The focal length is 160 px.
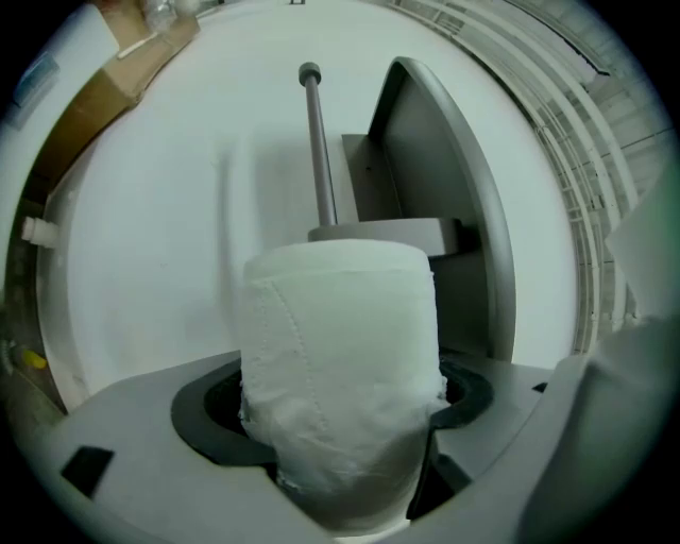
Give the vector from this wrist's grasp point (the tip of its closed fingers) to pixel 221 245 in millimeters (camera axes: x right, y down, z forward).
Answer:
(-117, -77, 17)

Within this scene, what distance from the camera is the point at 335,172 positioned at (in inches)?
5.76

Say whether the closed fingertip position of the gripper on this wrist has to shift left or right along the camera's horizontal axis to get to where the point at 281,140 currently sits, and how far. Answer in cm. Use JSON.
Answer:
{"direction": "left", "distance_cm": 7.2}

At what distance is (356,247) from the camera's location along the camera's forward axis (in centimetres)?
6.2

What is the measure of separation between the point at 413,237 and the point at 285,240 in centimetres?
10.3

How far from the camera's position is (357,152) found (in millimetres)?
146

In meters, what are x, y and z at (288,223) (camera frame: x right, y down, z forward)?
(-0.046, -0.043, 0.137)

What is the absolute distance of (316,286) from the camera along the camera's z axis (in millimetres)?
60

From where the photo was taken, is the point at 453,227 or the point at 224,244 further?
the point at 224,244

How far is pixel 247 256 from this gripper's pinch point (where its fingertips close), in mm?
114

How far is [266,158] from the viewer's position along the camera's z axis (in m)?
0.14

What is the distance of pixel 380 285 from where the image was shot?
6.1cm

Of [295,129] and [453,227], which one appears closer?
[453,227]

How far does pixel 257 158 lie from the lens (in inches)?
5.32

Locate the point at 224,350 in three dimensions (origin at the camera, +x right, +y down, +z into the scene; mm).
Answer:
(-107, 74, 122)

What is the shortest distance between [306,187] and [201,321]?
16.2cm

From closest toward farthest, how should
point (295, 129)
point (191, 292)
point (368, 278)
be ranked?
1. point (368, 278)
2. point (191, 292)
3. point (295, 129)

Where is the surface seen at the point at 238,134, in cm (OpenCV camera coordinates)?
(-11.6, -15.7, 13.2)

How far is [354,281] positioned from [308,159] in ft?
0.49

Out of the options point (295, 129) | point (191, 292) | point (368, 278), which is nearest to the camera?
point (368, 278)

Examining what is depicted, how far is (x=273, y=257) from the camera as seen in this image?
6.4 cm

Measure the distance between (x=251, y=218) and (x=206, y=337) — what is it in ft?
0.40

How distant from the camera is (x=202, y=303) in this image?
12.2 centimetres

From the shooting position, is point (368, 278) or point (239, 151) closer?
point (368, 278)

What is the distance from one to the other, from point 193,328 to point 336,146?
237mm

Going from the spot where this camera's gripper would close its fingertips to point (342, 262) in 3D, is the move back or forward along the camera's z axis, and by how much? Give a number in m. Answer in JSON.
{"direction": "back", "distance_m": 0.048}

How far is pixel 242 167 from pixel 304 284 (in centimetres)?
15.8
